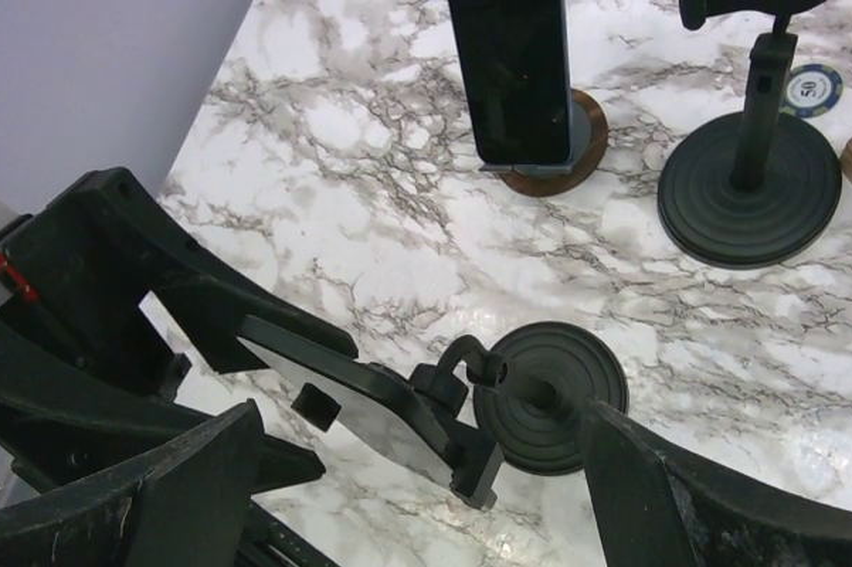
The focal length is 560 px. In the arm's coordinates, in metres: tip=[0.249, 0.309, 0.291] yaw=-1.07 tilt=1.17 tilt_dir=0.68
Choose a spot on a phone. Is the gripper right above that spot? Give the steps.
Phone: pixel (516, 85)
Going straight down, the gripper lands at: (584, 462)
Gap right in the picture ≈ -0.008 m
Gap up in the picture ≈ 0.237 m
Picture right, in the arm's axes = (cos(yaw), sin(yaw)) = (cos(-1.07), sin(-1.07)) = (0.480, -0.877)
Picture up, in the arm's axes = (-sin(yaw), cos(yaw)) = (0.877, 0.480)
Move = gap right * picture right + gap up * picture up = -0.008 * (0.480, -0.877) + 0.237 * (0.877, 0.480) = (0.204, 0.121) m
New position = tip + move = (0.249, 0.309) + (0.204, 0.121) = (0.453, 0.430) m
Distance to move = sqrt(0.204^2 + 0.121^2) = 0.237 m
Lined up (within 0.02 m)? 0.237 >= 0.02, so no
